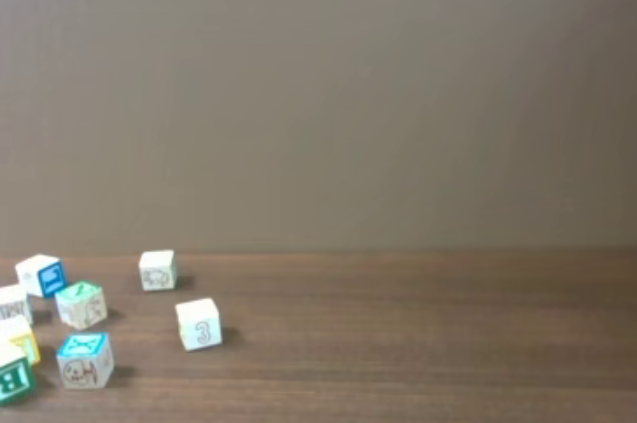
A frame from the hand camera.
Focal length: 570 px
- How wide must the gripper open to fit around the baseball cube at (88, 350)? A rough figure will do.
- About 0.04 metres
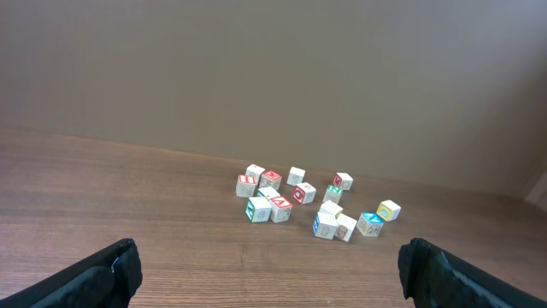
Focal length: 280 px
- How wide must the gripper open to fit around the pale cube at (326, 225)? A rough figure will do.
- About 0.04 metres
